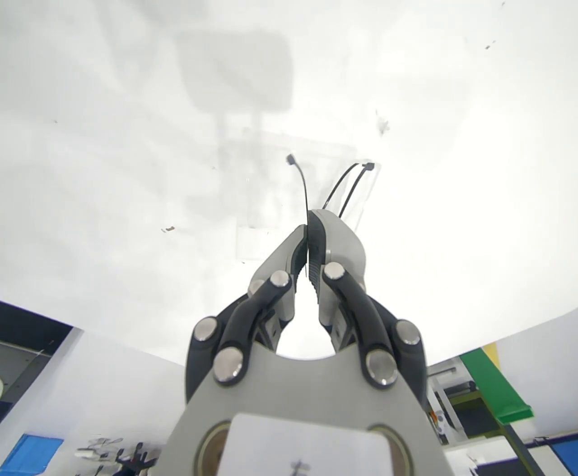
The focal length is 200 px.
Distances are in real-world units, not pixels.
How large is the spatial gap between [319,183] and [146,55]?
5.59 inches

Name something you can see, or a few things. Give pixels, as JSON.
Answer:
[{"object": "clear sheet", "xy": [324, 153]}]

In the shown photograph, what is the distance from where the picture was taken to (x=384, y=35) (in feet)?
0.431

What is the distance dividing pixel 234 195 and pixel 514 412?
2172 mm

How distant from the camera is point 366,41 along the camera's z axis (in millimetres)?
132

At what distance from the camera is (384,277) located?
0.847 feet

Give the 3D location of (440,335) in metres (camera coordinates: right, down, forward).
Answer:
(0.233, 0.197, 0.351)

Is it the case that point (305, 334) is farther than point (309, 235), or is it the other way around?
point (305, 334)

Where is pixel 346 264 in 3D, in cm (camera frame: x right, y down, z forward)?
(1.9, 2.0, 9.5)

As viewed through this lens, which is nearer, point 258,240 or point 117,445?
point 258,240

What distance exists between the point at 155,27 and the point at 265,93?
2.71 inches

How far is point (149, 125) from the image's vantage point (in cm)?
14.3

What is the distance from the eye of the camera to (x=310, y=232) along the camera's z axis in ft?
0.376

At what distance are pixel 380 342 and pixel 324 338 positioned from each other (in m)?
0.297

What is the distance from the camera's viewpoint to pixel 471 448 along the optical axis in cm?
128.0

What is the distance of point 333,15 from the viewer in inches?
4.87

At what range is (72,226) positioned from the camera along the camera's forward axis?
0.578ft

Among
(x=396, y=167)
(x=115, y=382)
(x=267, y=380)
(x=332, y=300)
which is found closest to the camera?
(x=267, y=380)
